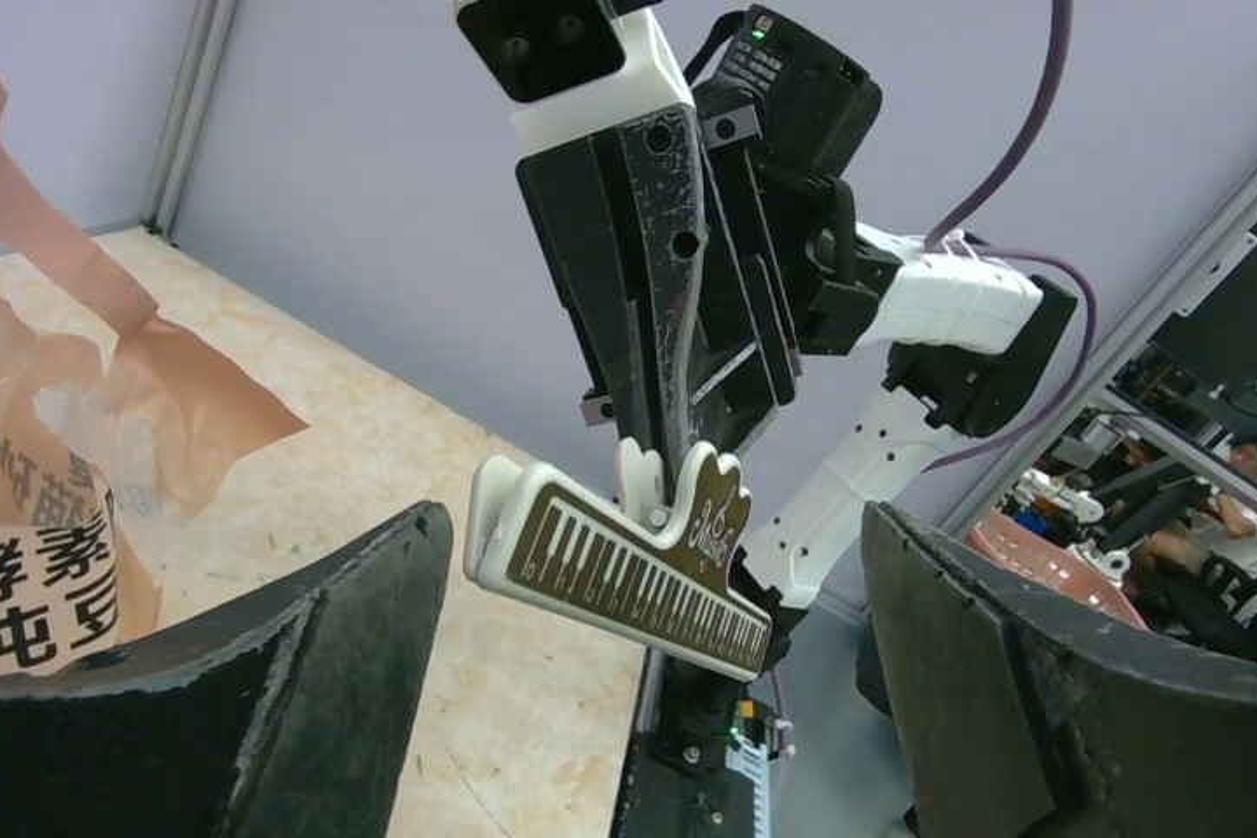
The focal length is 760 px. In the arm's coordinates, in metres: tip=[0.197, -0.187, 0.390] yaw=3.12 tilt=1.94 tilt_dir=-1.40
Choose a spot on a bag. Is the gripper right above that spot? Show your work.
Bag: pixel (27, 583)
Where the gripper would land: (643, 532)
Gap right in the image ≈ -0.152 m
Gap up in the image ≈ 0.070 m, after correcting for the viewing angle (in raw pixels, the point is below the landing spot)
Image right, in the arm's axes = (cos(yaw), sin(yaw)) = (cos(3.12), sin(3.12)) = (-1.000, 0.022)
Image up, in the arm's axes = (-sin(yaw), cos(yaw)) = (-0.022, -1.000)
Move = gap right × image right + gap up × image up = -0.152 × (-1.000, 0.022) + 0.070 × (-0.022, -1.000) = (0.150, -0.073) m
Goal = tip + move = (0.197, -0.187) + (0.150, -0.073) = (0.347, -0.260) m
Length of the move = √(0.150² + (-0.073)²) = 0.167 m
Lined up (within 0.02 m)? 0.167 ≥ 0.02, so no
